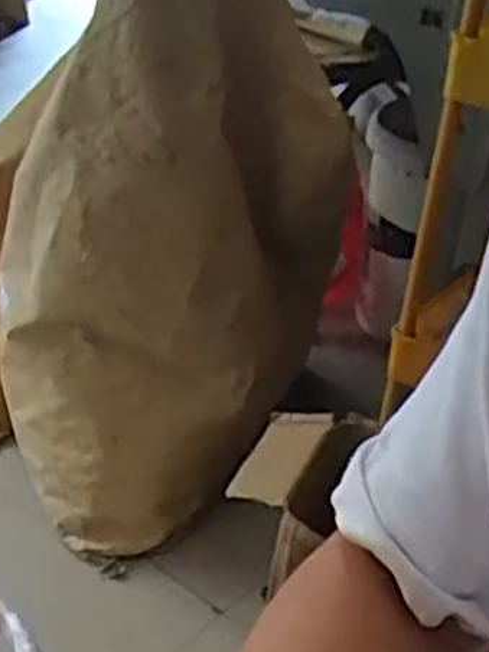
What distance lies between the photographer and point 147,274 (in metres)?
1.032

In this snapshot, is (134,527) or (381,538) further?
(134,527)

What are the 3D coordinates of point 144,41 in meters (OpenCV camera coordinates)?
(-0.098, -0.278, 0.939)

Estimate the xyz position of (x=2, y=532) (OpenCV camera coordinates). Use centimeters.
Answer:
(-28.9, 24.7, 111.2)

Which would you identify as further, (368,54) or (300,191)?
(368,54)

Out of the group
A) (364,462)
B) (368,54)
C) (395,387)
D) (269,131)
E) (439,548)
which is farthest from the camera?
(368,54)

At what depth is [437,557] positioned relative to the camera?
0.338 m

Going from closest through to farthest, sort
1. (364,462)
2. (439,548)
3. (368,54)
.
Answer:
(439,548), (364,462), (368,54)

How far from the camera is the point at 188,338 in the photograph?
1062mm

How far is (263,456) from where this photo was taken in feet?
2.376

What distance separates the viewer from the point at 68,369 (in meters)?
1.076

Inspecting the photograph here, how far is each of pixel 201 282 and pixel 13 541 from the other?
0.380 m

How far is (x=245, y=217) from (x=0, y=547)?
1.567ft

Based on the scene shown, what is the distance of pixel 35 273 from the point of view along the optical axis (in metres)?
1.060

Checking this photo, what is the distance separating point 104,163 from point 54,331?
205 mm

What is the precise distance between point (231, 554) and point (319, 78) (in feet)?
1.766

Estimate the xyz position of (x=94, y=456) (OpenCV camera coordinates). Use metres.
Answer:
(-0.170, 0.148, 1.067)

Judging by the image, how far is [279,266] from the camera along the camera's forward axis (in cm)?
108.4

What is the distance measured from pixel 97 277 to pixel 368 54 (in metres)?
0.444

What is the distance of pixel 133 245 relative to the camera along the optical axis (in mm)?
1016

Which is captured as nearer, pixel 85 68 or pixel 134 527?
pixel 85 68

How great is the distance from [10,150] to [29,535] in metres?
0.534

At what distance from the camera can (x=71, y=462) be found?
1080 mm
